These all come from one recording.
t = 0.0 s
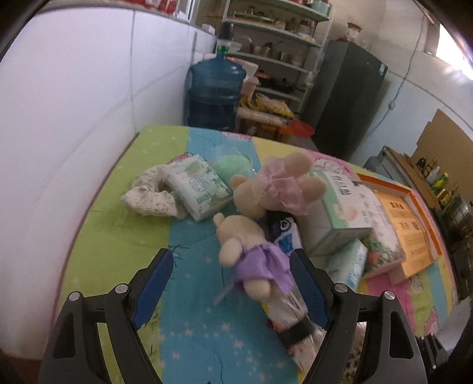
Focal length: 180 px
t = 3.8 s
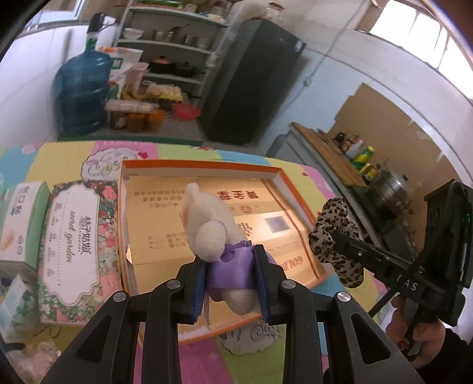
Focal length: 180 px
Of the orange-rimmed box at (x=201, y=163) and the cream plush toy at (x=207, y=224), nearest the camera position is the cream plush toy.
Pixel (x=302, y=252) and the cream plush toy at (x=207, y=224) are 8.7 inches apart.
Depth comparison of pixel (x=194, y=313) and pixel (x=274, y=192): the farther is pixel (x=274, y=192).
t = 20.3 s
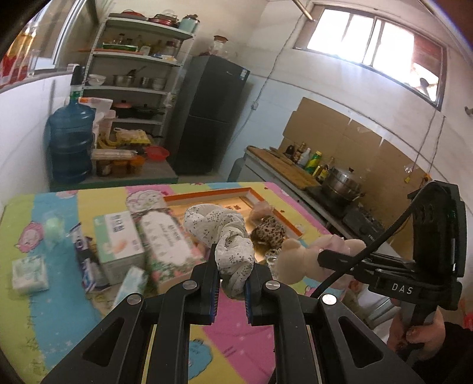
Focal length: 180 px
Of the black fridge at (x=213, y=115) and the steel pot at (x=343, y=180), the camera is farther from the black fridge.
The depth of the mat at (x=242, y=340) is 8.8 inches.
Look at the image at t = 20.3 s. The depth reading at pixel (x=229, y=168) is 96.7 inches.
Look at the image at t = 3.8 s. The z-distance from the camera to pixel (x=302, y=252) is 10.8 inches.
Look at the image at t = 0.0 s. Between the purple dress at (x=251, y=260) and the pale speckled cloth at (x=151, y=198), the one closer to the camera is the purple dress.
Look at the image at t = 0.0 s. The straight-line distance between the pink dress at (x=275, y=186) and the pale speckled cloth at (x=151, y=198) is 5.3 inches.
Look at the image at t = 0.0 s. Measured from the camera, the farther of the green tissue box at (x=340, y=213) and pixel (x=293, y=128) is pixel (x=293, y=128).
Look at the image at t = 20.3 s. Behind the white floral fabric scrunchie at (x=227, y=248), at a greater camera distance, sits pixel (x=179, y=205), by 12.8 inches.
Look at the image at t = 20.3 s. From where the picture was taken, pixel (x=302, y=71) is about 57.9 inches away.
